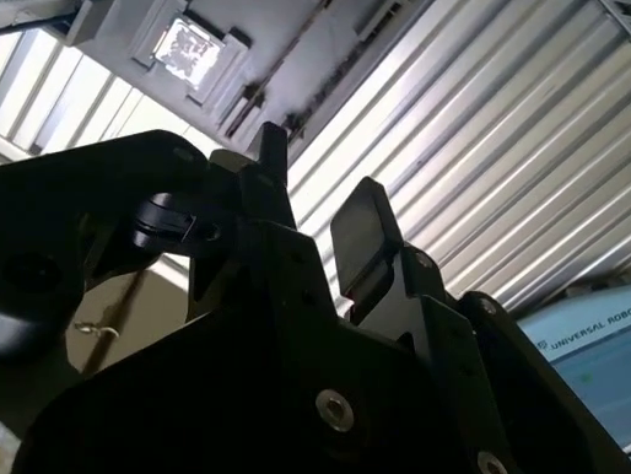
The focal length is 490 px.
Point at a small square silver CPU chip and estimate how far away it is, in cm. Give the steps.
Pixel: (187, 49)
Edges: (163, 35), (211, 67)
Size in pixels = sqrt((211 - 163)^2 + (67 - 35)^2) = 58 px
Physical size ≈ 3.6 cm
Distance = focal length * physical size / size in pixels = 490 * 3.6 / 58 = 30.4 cm
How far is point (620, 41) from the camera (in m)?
0.323
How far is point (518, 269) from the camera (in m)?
0.410
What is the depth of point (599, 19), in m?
0.317
